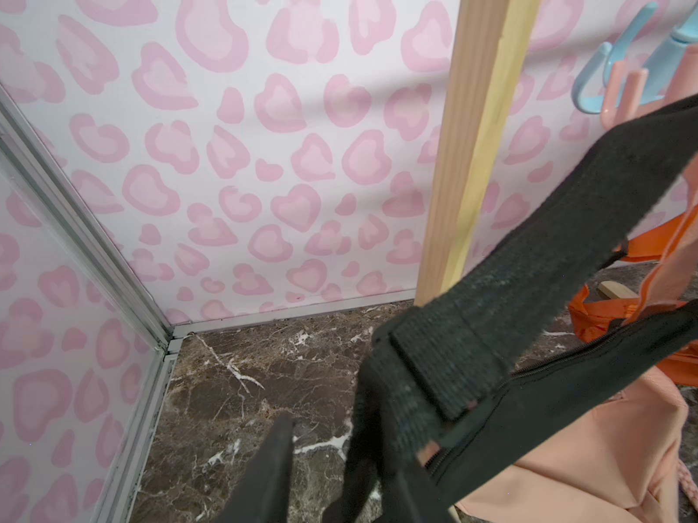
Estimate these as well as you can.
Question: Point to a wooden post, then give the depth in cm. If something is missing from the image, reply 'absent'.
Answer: (x=468, y=158), 12.6 centimetres

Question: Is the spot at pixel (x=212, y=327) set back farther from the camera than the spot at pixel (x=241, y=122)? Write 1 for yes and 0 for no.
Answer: 1

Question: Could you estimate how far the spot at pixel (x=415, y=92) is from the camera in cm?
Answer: 36.5

